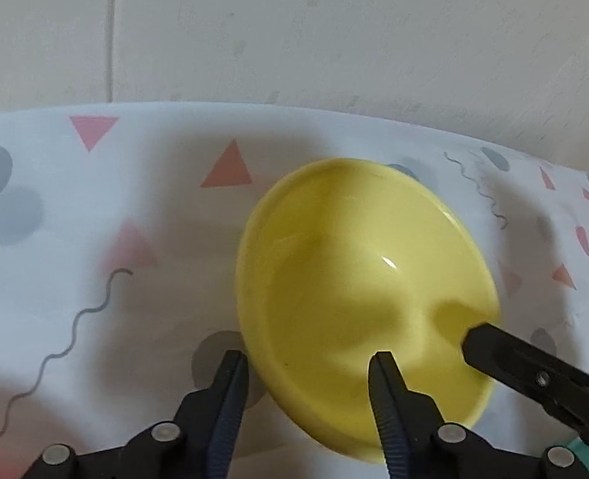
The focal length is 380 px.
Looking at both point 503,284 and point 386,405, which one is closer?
point 386,405

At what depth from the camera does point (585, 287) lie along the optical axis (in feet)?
0.826

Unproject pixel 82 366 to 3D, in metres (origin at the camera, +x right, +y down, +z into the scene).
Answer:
(-0.079, 0.046, 0.117)

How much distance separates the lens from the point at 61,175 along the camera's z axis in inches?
5.82

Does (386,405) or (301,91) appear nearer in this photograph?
(386,405)

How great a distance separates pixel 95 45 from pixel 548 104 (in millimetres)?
403

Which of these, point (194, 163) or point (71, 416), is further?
point (194, 163)

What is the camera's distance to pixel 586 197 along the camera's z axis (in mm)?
343

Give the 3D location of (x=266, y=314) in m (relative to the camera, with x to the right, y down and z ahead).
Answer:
(-0.011, 0.030, 0.149)

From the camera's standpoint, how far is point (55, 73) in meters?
0.150

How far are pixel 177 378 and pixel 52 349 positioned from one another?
51 mm

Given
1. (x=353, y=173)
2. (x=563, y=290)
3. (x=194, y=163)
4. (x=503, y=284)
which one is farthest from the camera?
(x=563, y=290)

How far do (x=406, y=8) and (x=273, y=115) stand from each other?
10.4cm

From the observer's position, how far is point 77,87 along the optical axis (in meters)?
0.164

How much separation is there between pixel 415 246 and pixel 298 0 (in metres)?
0.137

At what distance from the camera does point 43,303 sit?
122 millimetres

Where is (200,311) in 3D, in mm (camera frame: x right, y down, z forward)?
(-38, 29, 145)

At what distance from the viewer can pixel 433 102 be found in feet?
0.888

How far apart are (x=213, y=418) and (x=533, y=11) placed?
0.306 metres

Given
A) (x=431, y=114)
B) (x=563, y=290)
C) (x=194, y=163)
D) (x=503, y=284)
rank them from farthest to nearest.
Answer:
(x=431, y=114), (x=563, y=290), (x=503, y=284), (x=194, y=163)

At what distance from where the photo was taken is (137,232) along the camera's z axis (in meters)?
0.151

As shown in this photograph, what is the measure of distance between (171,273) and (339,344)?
0.077m

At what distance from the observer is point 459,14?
193 mm
